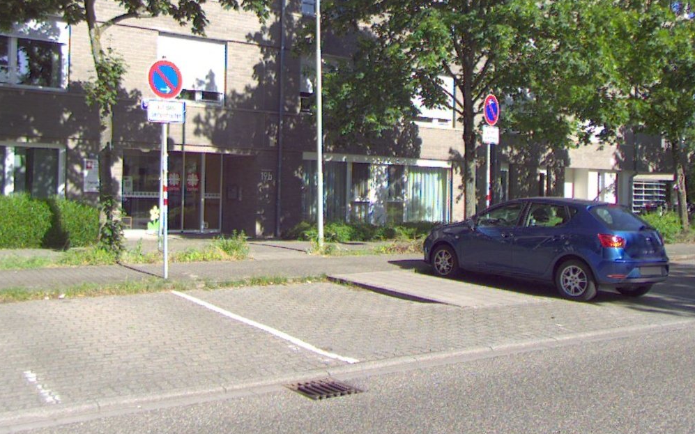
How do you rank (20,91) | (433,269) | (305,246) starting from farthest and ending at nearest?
(20,91) → (305,246) → (433,269)

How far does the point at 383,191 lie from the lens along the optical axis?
2278cm

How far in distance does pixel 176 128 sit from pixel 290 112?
12.1ft

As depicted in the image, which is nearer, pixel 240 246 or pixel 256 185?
pixel 240 246

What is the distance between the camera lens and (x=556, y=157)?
27.7 metres

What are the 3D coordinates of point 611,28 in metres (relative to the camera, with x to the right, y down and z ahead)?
(5.65, -3.94, 15.38)

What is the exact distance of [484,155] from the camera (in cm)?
2529

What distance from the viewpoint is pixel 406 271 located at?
11492mm

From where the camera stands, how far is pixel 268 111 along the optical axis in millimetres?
19699

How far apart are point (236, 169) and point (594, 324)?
1375cm

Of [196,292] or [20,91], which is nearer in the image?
[196,292]

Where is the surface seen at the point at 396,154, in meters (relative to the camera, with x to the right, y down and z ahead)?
(1.57, -2.00, 22.91)

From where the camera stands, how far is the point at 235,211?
20495mm

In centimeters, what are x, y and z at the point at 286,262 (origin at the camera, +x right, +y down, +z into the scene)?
(-105, 75, 1166)

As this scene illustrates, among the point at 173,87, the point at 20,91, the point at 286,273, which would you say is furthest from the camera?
the point at 20,91

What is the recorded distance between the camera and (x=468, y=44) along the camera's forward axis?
15889mm

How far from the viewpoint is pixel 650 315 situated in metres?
9.17

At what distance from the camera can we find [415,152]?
77.2 feet

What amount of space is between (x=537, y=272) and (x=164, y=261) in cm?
588

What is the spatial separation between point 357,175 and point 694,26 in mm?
10592

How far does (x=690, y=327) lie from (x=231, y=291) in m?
5.63

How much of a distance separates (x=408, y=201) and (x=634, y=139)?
12678mm

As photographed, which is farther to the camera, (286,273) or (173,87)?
(286,273)
